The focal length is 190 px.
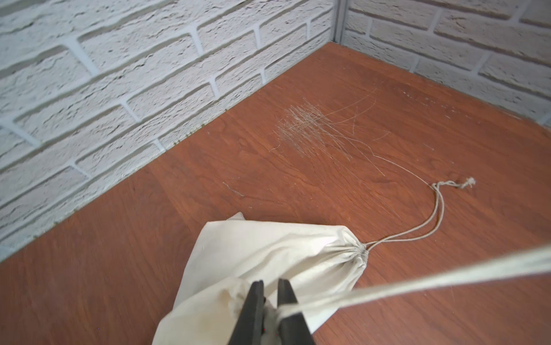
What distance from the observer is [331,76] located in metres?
0.481

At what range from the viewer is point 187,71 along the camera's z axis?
399 millimetres

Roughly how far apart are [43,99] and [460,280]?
24.92 inches

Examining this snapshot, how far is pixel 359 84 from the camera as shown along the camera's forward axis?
45.4 centimetres

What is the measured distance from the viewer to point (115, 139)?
38.2 cm

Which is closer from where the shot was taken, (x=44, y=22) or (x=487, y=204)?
(x=44, y=22)

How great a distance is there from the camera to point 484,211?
0.286m

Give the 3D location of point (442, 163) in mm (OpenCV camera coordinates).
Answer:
(295, -23, 333)

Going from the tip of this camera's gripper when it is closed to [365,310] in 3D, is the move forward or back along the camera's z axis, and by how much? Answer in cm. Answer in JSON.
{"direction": "forward", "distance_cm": 15.2}

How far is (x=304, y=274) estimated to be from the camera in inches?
9.58

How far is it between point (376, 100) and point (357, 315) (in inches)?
15.28

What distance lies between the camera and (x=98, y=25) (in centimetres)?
28.5

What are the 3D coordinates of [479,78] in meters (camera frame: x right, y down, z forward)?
(0.436, -0.194, 0.404)

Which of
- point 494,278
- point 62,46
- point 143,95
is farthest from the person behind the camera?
point 143,95

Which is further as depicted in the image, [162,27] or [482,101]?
[482,101]

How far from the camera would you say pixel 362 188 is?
12.90 inches

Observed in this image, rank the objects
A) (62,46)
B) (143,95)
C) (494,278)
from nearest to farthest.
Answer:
1. (494,278)
2. (62,46)
3. (143,95)

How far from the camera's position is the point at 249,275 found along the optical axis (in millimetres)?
239

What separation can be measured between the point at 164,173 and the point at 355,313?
15.63 inches

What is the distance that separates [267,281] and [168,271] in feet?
0.547

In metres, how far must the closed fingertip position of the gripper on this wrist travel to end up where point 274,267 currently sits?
0.159

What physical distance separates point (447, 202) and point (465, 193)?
35mm

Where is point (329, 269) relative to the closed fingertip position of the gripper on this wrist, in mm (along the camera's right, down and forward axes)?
(75, 61, 157)

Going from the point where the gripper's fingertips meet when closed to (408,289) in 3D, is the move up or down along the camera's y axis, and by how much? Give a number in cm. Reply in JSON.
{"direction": "down", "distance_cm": 8.6}

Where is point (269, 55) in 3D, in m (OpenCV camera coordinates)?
(-0.004, -0.298, 0.504)

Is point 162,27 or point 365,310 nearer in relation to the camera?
point 365,310

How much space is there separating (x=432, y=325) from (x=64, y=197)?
2.075ft
